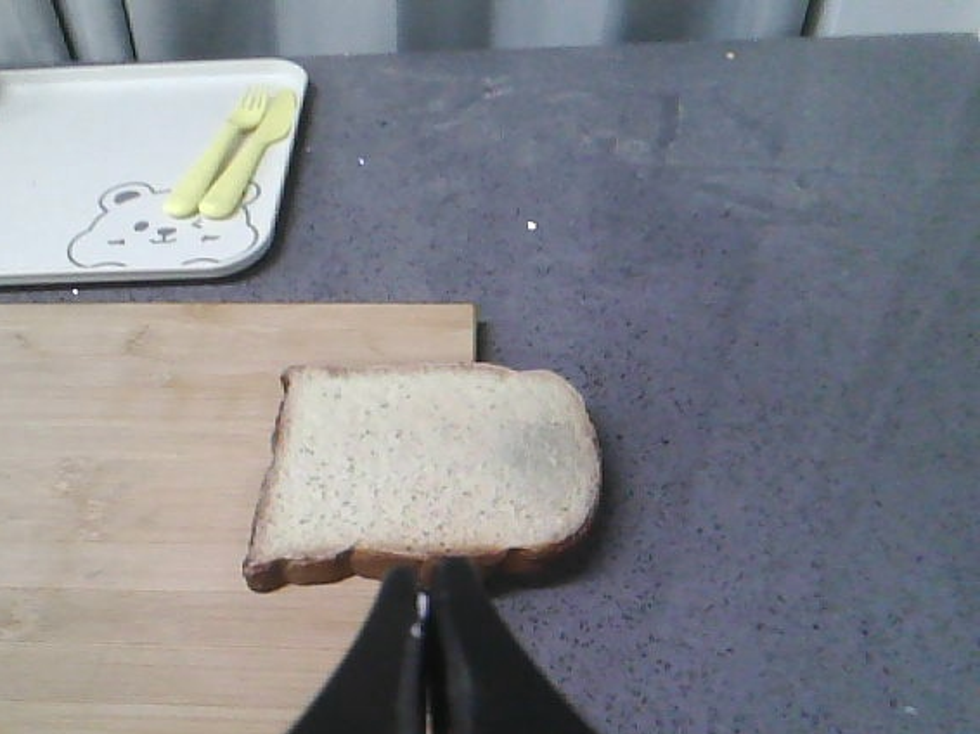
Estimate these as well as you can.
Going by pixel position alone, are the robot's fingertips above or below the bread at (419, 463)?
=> Below.
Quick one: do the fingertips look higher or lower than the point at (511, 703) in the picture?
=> Higher.
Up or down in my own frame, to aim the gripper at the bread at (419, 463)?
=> Down.
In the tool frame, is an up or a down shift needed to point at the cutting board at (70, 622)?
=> Down.
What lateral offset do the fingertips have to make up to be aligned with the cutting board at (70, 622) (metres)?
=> Left by 0.137 metres.
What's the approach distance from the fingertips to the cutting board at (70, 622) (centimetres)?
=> About 17.6 centimetres.
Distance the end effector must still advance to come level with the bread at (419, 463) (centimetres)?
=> About 22.0 centimetres.
